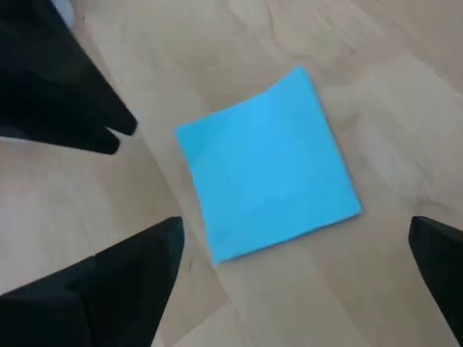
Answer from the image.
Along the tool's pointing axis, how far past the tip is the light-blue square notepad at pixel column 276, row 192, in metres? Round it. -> About 0.04 m.
